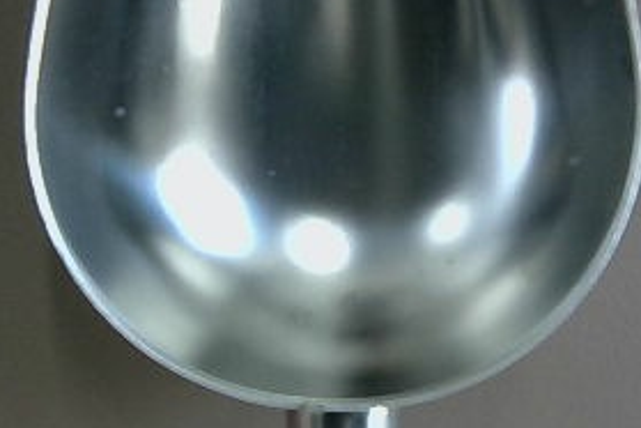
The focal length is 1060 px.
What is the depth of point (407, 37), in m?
0.200
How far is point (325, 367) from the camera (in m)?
0.179
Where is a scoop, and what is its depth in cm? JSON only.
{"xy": [433, 118], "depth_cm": 19.9}
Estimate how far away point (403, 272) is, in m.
0.193
